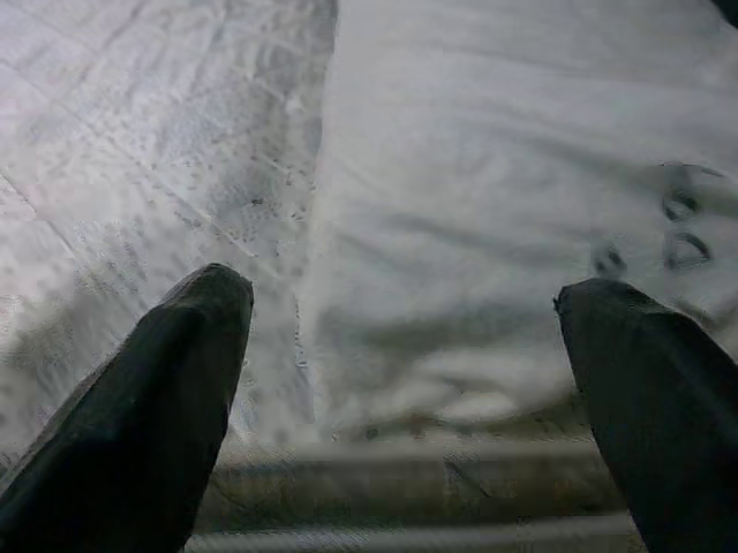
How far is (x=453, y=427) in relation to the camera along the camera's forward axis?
27.6 cm

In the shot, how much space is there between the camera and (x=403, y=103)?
0.285m

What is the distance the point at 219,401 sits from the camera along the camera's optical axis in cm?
8.2

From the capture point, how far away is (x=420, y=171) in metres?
0.258

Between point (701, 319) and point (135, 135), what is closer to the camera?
point (701, 319)

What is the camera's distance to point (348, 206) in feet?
0.878

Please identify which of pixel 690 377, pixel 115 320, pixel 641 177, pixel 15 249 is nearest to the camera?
pixel 690 377

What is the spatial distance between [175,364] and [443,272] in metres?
0.194

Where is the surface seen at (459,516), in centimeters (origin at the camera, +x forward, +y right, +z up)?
(29.1, 5.4, -15.1)

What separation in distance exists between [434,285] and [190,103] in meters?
0.435

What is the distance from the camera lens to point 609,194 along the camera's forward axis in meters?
0.233

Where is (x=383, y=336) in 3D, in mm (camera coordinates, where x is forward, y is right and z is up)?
(263, 6, -35)

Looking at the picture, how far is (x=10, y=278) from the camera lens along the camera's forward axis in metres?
0.357

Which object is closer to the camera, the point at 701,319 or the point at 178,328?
the point at 178,328

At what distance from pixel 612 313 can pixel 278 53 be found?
0.660m

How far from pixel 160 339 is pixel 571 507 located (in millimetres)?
303

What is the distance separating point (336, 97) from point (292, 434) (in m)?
0.242

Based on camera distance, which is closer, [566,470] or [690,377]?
[690,377]

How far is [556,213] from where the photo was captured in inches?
9.31

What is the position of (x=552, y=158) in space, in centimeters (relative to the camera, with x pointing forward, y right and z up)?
(24.1, 9.3, 6.0)

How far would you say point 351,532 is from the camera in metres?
0.300

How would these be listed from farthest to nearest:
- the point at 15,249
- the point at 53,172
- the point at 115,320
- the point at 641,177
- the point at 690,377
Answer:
the point at 53,172
the point at 15,249
the point at 115,320
the point at 641,177
the point at 690,377

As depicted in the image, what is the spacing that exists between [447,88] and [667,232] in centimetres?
14.2
